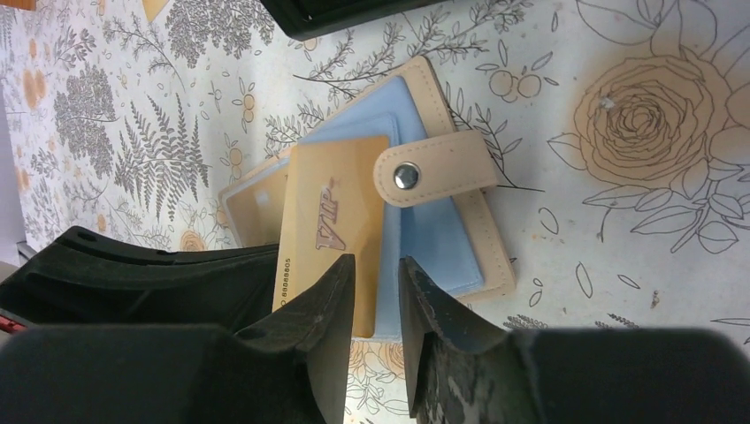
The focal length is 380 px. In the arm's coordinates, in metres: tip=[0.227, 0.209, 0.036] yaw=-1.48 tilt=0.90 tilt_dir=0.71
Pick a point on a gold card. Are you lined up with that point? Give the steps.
Gold card: pixel (332, 224)
Going straight down, the gripper lands at: (393, 256)
Error right in the image ≈ -0.031 m
Error up in the image ≈ 0.011 m
Image right, in the arm's axes = (cos(yaw), sin(yaw)) = (cos(-1.48), sin(-1.48)) = (0.091, -0.996)
Image up, in the arm's axes = (-sin(yaw), cos(yaw)) = (0.996, 0.091)
Move = error right × image right + error up × image up = -0.031 × (0.091, -0.996) + 0.011 × (0.996, 0.091) = (0.008, 0.032) m
Goal = tip + move = (0.227, 0.209) + (0.008, 0.032) = (0.235, 0.241) m
Length of the move = √(0.008² + 0.032²) = 0.033 m
Lined up (within 0.02 m)? 0.033 ≥ 0.02, so no
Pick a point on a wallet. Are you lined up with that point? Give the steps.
Wallet: pixel (439, 224)
Going straight down, the gripper lands at: (393, 256)
Error right in the image ≈ 0.014 m
Error up in the image ≈ 0.013 m
Image right, in the arm's axes = (cos(yaw), sin(yaw)) = (cos(-1.48), sin(-1.48)) = (0.091, -0.996)
Image up, in the arm's axes = (-sin(yaw), cos(yaw)) = (0.996, 0.091)
Move = error right × image right + error up × image up = 0.014 × (0.091, -0.996) + 0.013 × (0.996, 0.091) = (0.014, -0.013) m
Goal = tip + move = (0.227, 0.209) + (0.014, -0.013) = (0.241, 0.196) m
Length of the move = √(0.014² + (-0.013)²) = 0.019 m
Lined up (within 0.02 m)? 0.019 < 0.02, so yes
